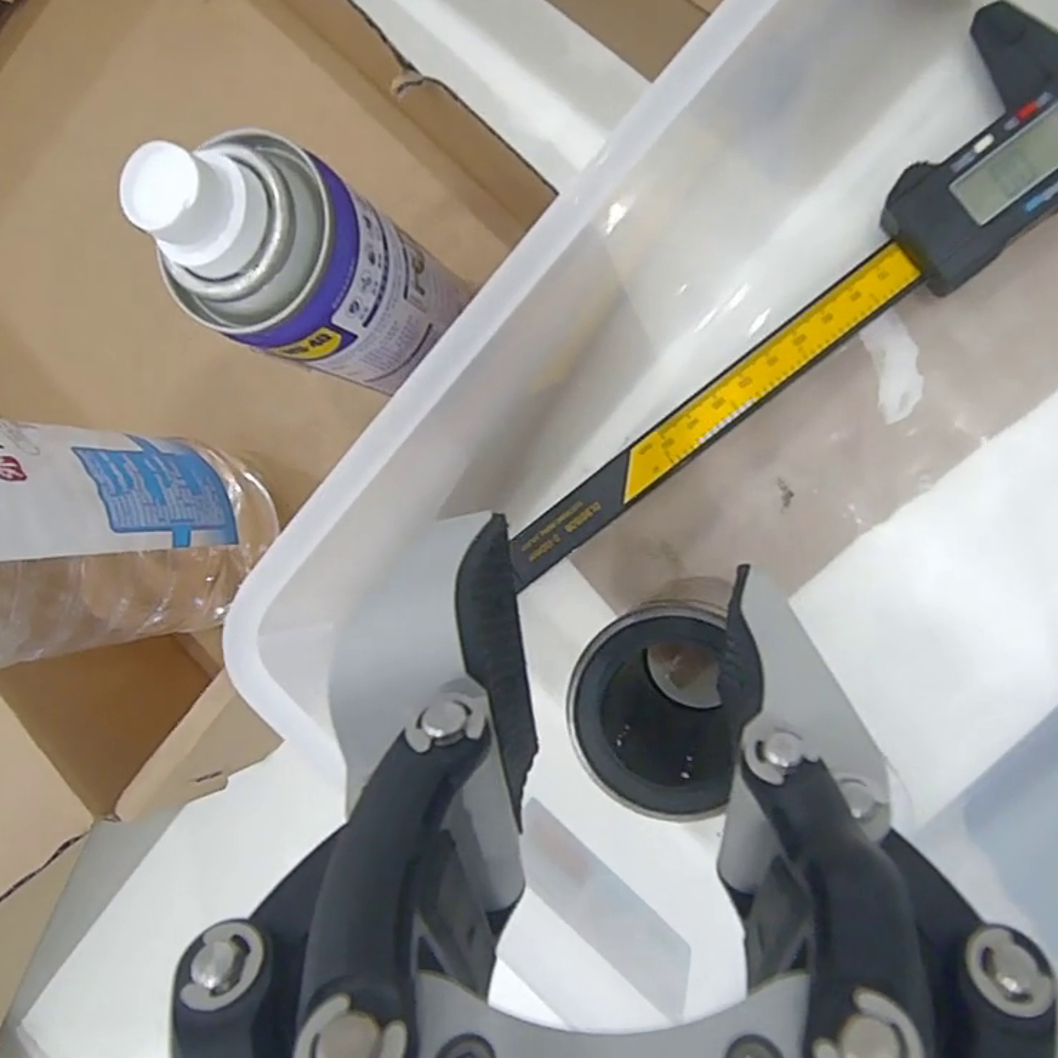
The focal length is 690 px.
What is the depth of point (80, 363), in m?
0.258
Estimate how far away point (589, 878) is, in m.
0.183
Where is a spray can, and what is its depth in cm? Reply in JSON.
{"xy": [270, 252], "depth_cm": 13.3}
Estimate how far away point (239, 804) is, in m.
0.263
